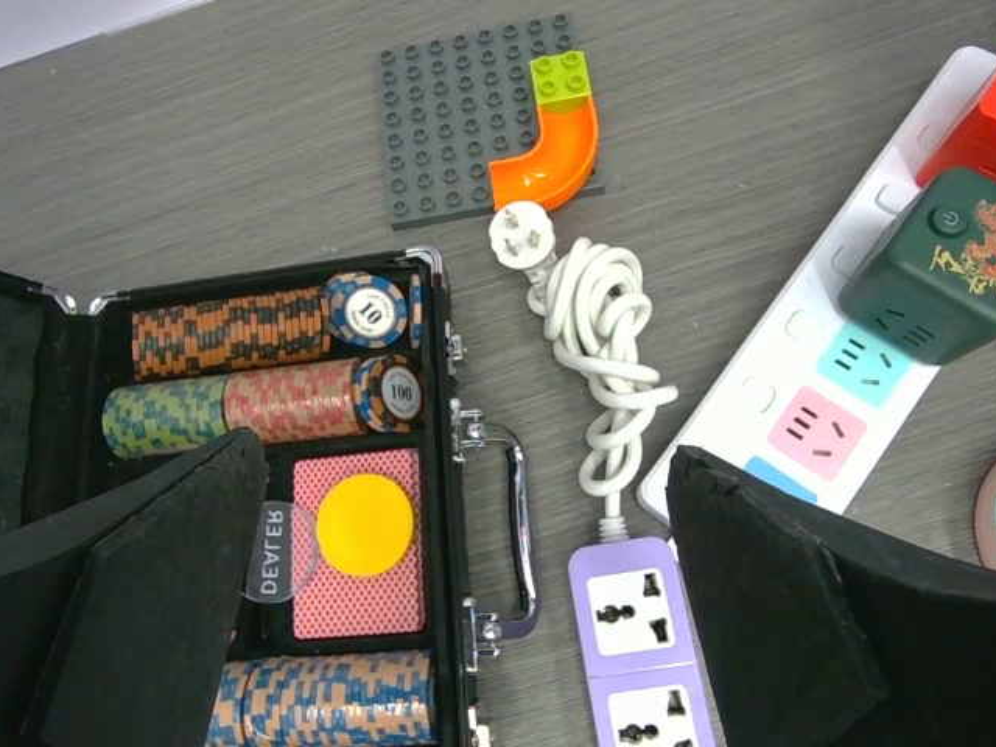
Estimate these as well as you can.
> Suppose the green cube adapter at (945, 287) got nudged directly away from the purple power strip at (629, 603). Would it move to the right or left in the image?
right
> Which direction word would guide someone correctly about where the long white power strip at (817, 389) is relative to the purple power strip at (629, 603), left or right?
right
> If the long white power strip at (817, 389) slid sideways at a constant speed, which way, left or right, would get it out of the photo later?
left
